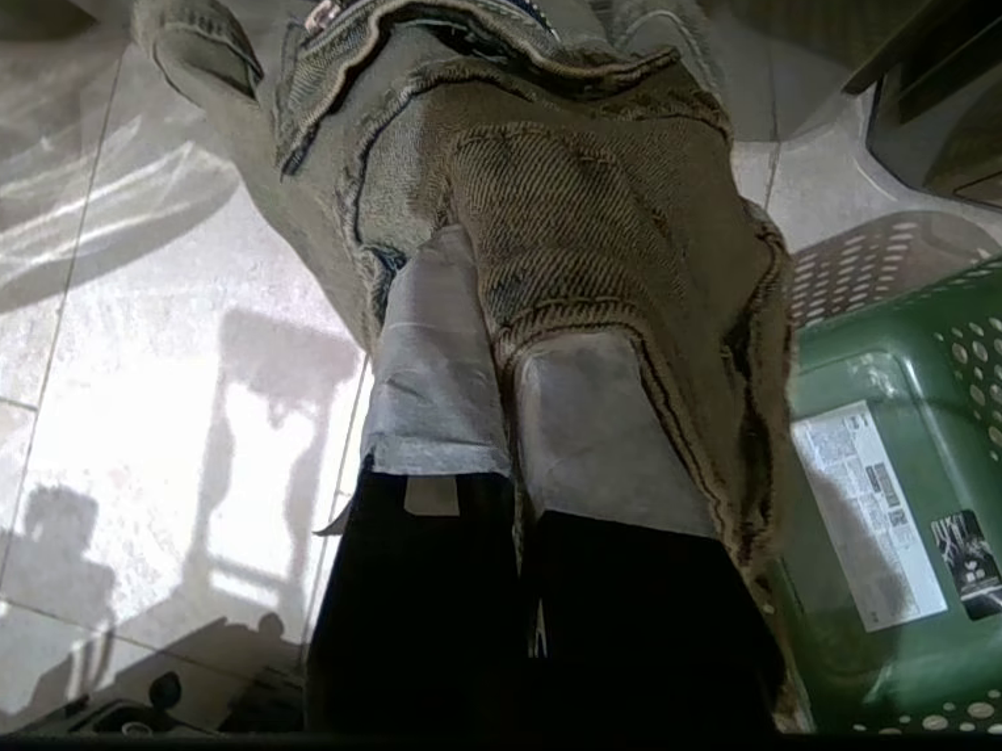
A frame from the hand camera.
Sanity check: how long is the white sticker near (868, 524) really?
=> approx. 0.189 m
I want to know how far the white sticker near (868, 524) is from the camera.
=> approx. 0.732 m
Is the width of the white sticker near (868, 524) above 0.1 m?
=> nope
